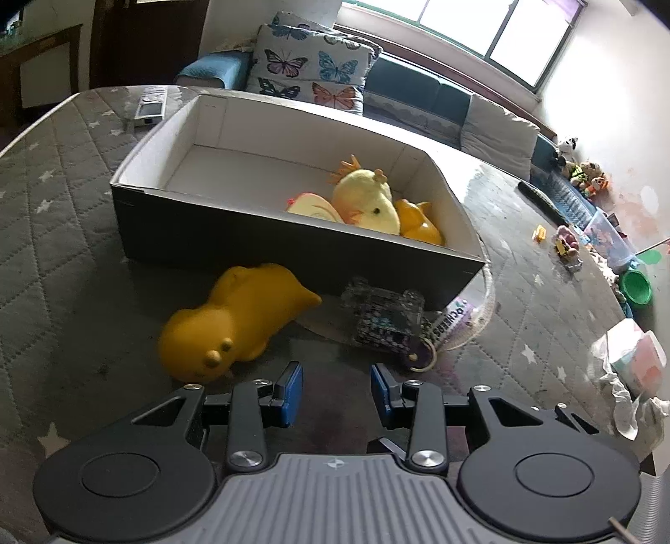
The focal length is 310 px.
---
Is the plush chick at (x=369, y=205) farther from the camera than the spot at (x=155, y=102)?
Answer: No.
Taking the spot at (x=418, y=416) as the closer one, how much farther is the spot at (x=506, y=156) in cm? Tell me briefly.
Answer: Around 163.9 centimeters deeper.
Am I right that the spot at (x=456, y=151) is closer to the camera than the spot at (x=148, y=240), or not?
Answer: No.
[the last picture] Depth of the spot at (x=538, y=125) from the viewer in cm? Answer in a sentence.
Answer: I'd say 199.6 centimeters.
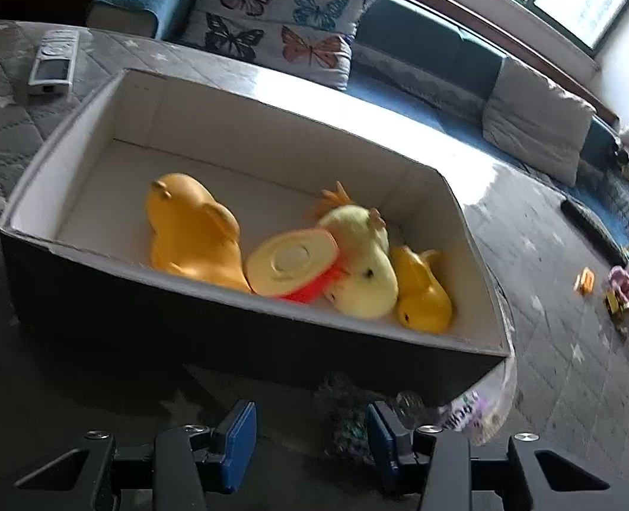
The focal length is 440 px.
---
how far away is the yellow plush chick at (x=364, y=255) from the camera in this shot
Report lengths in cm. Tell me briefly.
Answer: 27.5 centimeters from the camera.
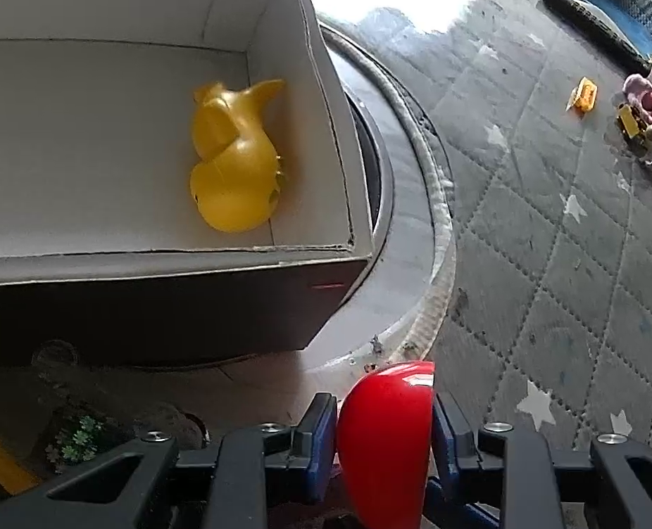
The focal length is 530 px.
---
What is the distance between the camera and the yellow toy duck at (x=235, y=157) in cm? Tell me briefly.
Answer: Roughly 19.8 centimeters from the viewpoint.
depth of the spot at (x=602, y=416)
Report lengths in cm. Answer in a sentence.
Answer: Its depth is about 23.8 centimeters.
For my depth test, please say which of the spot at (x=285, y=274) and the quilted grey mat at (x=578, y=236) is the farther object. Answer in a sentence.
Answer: That would be the quilted grey mat at (x=578, y=236).
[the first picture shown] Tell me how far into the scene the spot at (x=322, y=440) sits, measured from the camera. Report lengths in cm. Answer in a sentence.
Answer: That's 17.5 centimeters.
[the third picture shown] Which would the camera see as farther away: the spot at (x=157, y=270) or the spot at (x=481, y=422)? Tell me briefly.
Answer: Farther: the spot at (x=481, y=422)
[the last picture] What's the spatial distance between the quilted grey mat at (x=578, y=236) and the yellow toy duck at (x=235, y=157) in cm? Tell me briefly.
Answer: About 22.5 centimeters, straight-line.
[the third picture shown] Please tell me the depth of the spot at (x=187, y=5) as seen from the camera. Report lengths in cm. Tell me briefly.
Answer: Maybe 25.1 centimeters.
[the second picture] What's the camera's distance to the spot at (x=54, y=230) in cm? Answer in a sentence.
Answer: I'd estimate 23.6 centimeters.
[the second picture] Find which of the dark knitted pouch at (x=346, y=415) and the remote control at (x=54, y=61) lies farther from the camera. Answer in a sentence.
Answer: That's the remote control.
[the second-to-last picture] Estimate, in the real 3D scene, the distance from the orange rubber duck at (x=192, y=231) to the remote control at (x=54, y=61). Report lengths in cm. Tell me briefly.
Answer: Roughly 31.4 centimeters.
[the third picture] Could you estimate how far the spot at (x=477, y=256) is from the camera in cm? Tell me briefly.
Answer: Approximately 26.7 centimeters.
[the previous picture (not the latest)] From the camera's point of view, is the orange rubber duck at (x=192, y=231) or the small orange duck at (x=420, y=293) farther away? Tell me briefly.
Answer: The small orange duck, I'd say.
